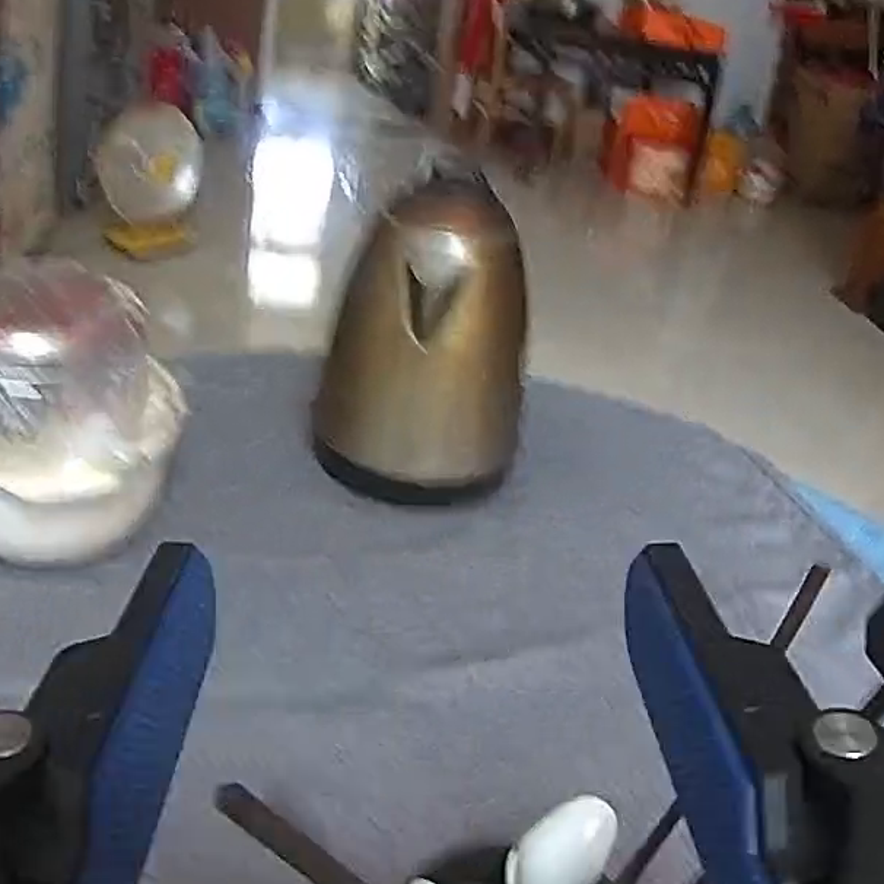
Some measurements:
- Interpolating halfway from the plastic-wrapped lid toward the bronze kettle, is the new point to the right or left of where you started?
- right
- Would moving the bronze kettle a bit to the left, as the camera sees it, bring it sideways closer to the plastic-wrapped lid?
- yes
